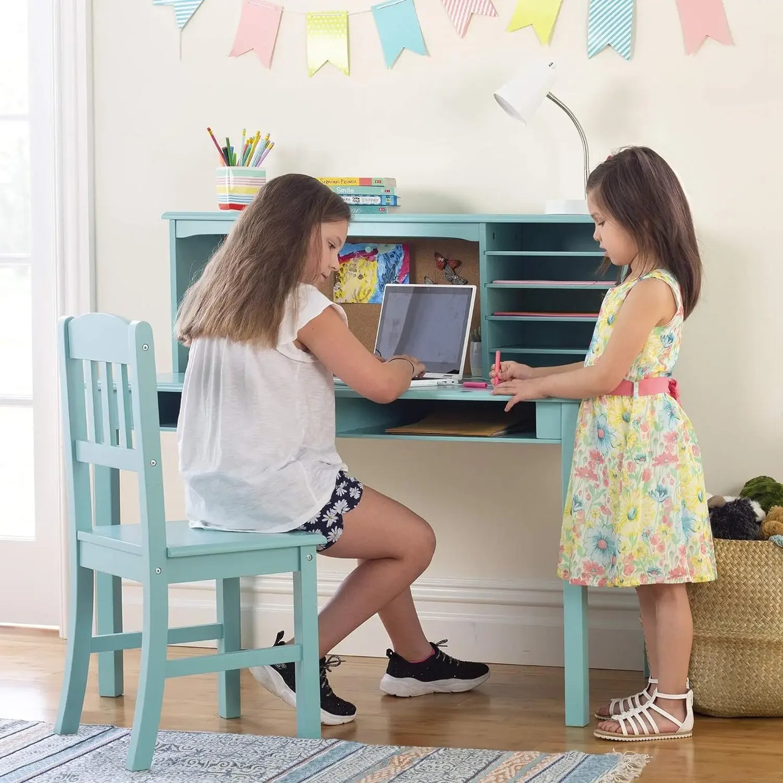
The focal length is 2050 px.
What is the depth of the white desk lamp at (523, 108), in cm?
451.4
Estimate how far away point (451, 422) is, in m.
4.349
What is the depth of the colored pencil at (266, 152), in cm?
494.1
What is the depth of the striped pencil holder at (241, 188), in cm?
483.7
